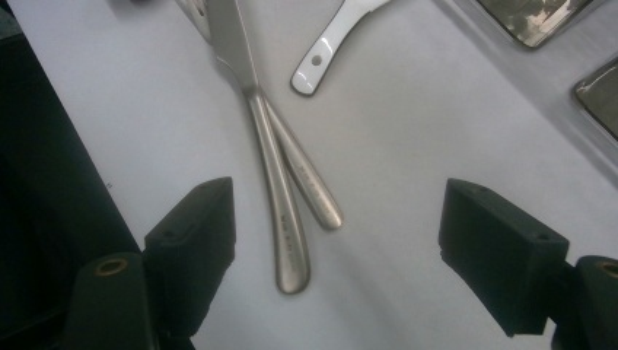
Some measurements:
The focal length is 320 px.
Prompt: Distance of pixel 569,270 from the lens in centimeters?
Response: 6.5

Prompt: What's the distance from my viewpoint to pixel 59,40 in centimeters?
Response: 19.8

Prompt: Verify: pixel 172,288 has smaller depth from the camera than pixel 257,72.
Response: yes

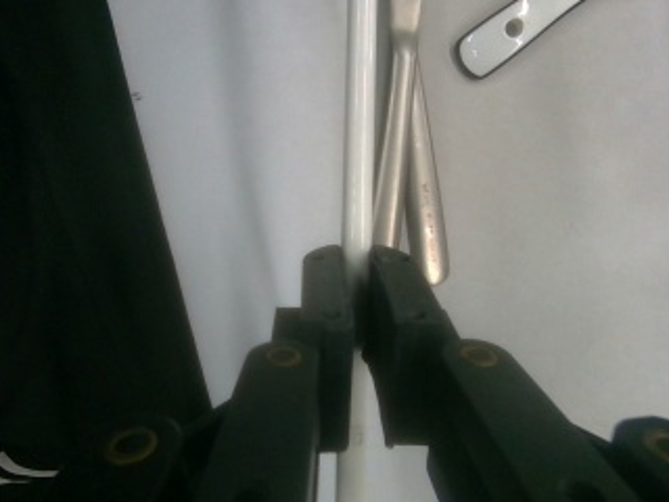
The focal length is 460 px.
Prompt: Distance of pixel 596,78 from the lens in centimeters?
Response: 18.6

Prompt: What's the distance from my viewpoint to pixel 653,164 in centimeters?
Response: 19.3

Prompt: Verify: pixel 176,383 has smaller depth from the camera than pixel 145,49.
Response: no

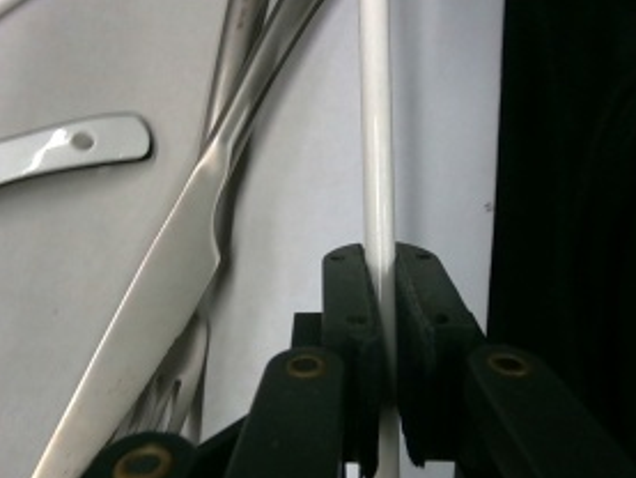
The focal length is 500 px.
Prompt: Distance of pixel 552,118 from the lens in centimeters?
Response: 22.4

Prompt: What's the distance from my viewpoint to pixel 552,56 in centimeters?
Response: 23.2

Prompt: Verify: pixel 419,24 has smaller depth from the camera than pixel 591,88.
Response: yes

